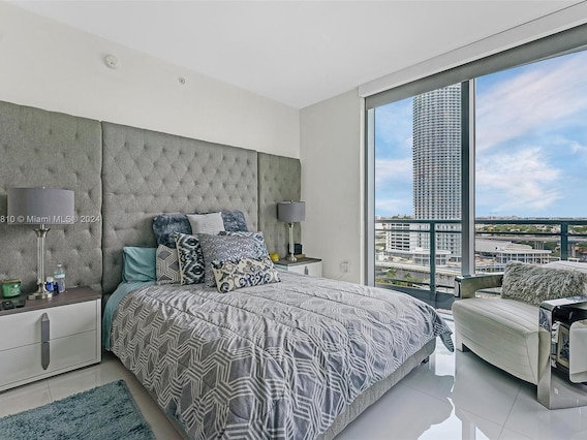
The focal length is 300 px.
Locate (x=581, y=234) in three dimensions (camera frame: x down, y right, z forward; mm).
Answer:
(140, 2670, 2736)

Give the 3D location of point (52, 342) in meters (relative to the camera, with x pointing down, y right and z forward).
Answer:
(0.84, -1.65, 2.10)

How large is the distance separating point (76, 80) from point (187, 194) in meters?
1.30

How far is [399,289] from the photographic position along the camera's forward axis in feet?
12.8

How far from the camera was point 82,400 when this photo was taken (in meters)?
1.84

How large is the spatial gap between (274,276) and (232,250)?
418mm

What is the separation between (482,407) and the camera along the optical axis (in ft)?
5.76

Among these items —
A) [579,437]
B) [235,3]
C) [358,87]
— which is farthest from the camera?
[358,87]

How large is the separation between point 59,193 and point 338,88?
3.06 metres

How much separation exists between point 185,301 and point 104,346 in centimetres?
95

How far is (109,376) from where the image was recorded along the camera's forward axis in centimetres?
215

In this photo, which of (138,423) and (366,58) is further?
(366,58)

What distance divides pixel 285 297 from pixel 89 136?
6.91 ft

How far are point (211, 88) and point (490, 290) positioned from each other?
3537 millimetres

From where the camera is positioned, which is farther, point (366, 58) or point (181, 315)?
point (366, 58)

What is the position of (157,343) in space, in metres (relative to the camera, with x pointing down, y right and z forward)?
(0.68, -0.75, 1.67)

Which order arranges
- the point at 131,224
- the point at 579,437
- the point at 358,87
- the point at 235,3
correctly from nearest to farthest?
the point at 579,437, the point at 235,3, the point at 131,224, the point at 358,87

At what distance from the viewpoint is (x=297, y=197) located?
4250mm

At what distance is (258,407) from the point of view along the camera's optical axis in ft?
3.62

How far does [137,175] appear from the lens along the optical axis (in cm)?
280

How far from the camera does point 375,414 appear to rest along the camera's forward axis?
5.59 feet

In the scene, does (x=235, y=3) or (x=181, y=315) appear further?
(x=235, y=3)

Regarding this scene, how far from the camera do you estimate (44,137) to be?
2.33m
